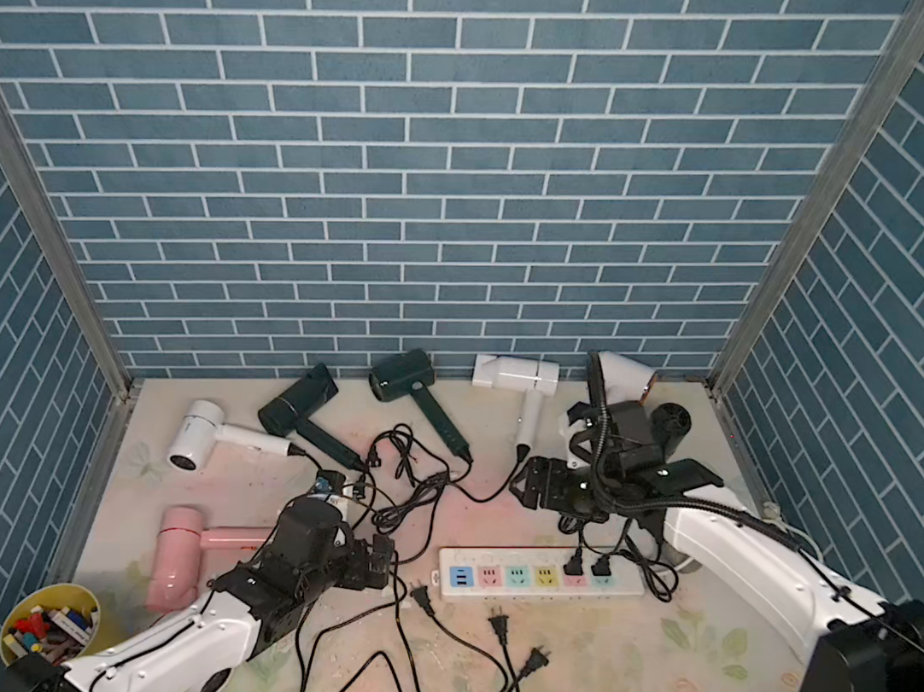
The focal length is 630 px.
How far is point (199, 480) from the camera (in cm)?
108.9
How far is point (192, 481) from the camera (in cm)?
108.3
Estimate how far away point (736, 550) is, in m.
0.540
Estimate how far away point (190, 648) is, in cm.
53.3
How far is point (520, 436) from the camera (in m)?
1.128
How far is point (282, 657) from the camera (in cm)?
88.9
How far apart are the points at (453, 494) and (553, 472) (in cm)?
30.0
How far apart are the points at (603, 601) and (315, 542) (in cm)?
49.0
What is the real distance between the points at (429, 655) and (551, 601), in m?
0.199
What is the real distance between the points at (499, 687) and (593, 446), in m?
0.377
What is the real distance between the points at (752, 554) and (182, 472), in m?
0.868
